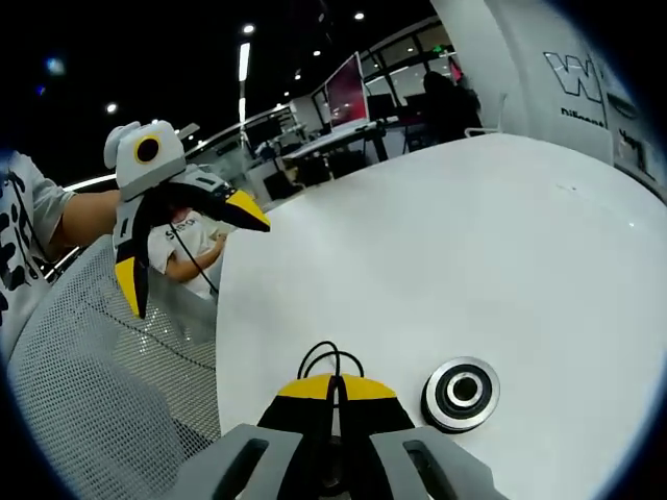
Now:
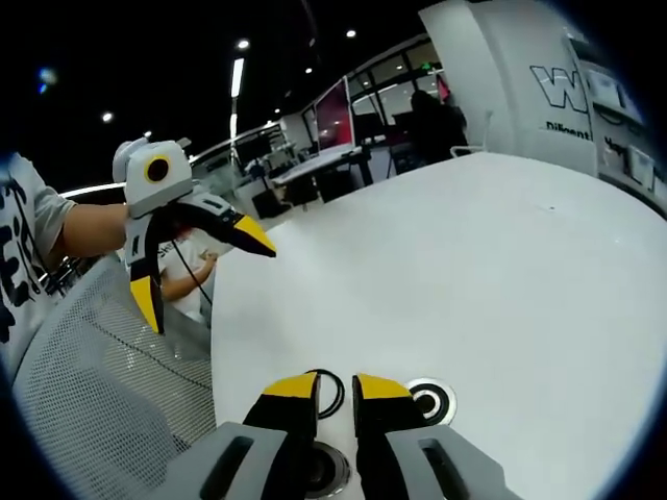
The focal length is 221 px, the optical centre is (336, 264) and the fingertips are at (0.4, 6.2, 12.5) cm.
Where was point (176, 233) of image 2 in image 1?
[172, 215]
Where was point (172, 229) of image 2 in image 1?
[168, 212]
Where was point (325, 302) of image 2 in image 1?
[339, 278]
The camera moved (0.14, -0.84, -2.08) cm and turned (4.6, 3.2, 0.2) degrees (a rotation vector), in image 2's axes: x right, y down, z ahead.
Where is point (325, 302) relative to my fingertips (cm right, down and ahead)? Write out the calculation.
Match in image 1: (339, 278)
Lens distortion: small
With the camera's turn undone = (339, 278) rotated by (-4.6, -3.2, -0.2) degrees = (327, 296)
Parallax in y = 296 − 302 = -6 px, too small to triangulate
Depth ≈ 24.3 cm
Right of the camera = (x − centre x) × depth ÷ focal length = (325 − 336) × 24.3 ÷ 221 = -1.2 cm
Down from the camera = (y − centre y) × depth ÷ focal length = (302 − 264) × 24.3 ÷ 221 = 4.2 cm
Offset = (right, down, depth) − fingertips = (-1.2, 4.2, 24.3) − (0.4, 6.2, 12.5) = (-1.6, -2.0, 11.8) cm
Is that point where the fingertips would close? no
